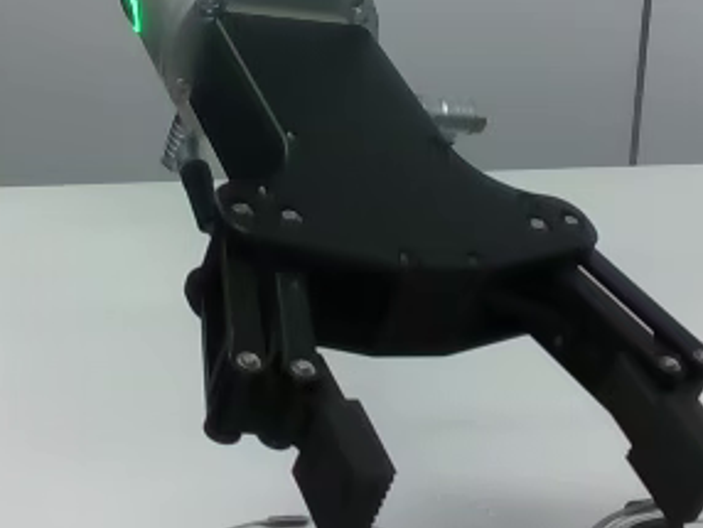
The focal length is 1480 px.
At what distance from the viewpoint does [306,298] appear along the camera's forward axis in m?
0.30

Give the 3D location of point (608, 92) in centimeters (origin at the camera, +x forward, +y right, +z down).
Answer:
(83.1, 14.2, -9.6)

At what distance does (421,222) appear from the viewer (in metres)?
0.32

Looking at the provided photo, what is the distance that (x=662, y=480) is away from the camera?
329mm

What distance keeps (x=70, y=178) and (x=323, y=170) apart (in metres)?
0.57

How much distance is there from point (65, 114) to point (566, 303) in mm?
569

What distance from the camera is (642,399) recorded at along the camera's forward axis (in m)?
0.33

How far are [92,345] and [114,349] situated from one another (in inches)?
0.40

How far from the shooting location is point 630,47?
0.82 meters

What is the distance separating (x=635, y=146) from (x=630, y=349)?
20.92 inches

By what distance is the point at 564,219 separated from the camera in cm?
33.6

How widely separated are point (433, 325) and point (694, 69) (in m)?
0.55

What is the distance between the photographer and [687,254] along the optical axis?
639 millimetres

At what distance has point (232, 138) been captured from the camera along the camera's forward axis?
1.139 ft

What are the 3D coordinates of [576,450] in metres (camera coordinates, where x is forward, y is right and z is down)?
(0.498, 0.074, 0.061)

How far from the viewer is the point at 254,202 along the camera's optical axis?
0.31 m

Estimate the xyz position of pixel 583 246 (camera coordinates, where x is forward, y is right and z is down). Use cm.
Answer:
(33.2, 5.1, -0.4)

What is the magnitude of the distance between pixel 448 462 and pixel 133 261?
0.655 ft
